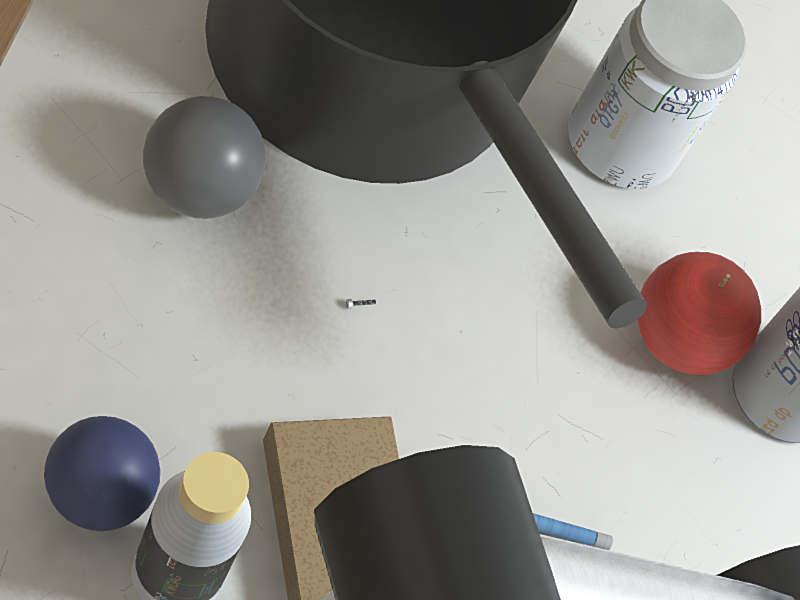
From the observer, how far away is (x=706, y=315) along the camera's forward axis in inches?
41.87

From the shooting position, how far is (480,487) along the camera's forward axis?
621 mm

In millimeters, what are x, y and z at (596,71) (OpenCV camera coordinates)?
(115, -133, 1136)

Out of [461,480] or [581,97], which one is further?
[581,97]

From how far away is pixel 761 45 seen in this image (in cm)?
125.5

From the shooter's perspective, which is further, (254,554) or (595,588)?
(254,554)

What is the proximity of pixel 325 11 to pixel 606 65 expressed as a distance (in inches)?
6.97

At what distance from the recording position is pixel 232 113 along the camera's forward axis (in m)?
1.044

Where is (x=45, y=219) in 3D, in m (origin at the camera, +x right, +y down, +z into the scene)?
(-0.192, -0.044, 1.056)

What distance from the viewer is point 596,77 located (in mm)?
1131

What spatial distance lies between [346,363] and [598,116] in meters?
0.214

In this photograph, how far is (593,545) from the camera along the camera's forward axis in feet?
3.408

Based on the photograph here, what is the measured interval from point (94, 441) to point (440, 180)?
11.66 inches

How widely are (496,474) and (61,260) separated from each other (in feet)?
1.556

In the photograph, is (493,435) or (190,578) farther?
(493,435)

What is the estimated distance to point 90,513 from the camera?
3.079 feet

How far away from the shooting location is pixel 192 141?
3.376 ft
